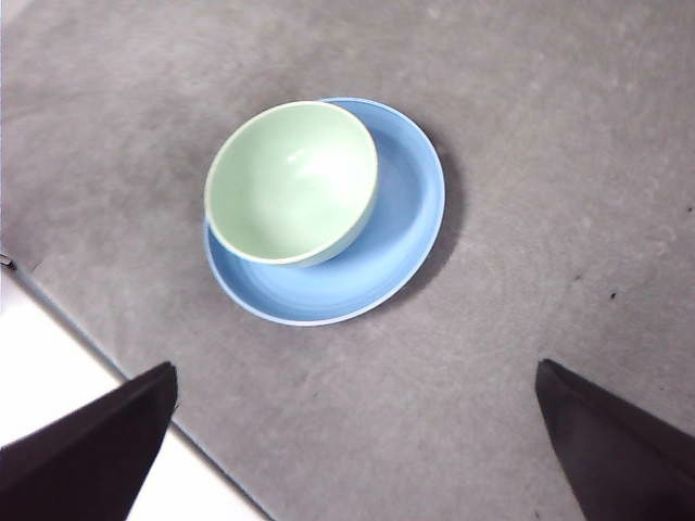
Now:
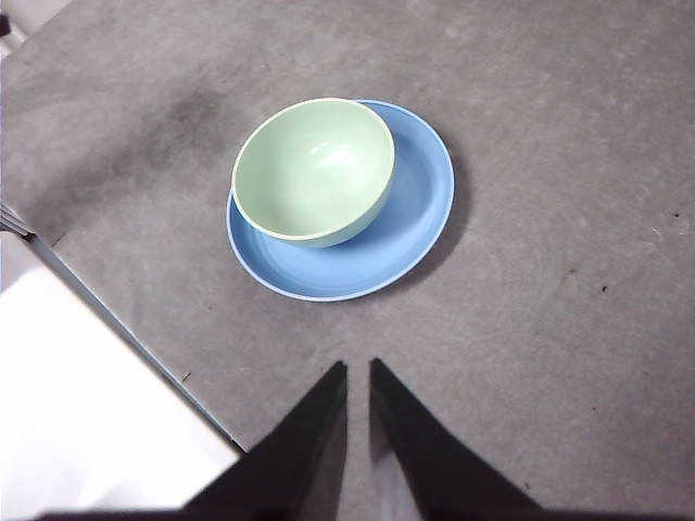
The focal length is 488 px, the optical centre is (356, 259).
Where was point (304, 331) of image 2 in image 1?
[295, 356]
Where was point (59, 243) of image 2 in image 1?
[36, 270]
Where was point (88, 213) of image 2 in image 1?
[63, 236]
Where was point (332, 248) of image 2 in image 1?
[320, 265]
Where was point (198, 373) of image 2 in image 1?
[187, 405]
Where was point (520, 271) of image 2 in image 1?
[521, 280]
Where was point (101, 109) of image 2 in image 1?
[69, 120]
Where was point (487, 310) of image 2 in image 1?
[487, 325]
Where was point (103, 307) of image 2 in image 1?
[86, 338]
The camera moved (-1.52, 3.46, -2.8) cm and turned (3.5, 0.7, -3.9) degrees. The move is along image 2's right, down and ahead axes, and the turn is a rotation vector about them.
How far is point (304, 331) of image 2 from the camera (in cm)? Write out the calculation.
Match in image 1: (295, 356)
Lens distortion: small
With the camera's turn undone = (295, 356) rotated by (-3.5, -0.7, 3.9) degrees = (280, 383)
Disparity in y = 383 − 331 = 52 px
Pixels from centre = 383 − 259 = 124 px
Depth = (focal length × move down − pixels from centre × move ahead) ÷ disparity = (488 × 3.46 − 124 × (-2.8)) ÷ 52 = (1688.48 − (-347.2)) ÷ 52 = 2035.68 ÷ 52 = 39.1 cm
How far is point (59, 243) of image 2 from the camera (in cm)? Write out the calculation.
Match in image 1: (36, 270)
Lens distortion: small
With the camera's turn undone = (36, 270) rotated by (-3.5, -0.7, 3.9) degrees = (26, 278)
Disparity in y = 278 − 243 = 35 px
Pixels from centre = 278 − 259 = 19 px
Depth = (focal length × move down − pixels from centre × move ahead) ÷ disparity = (488 × 3.46 − 19 × (-2.8)) ÷ 35 = (1688.48 − (-53.2)) ÷ 35 = 1741.68 ÷ 35 = 49.8 cm
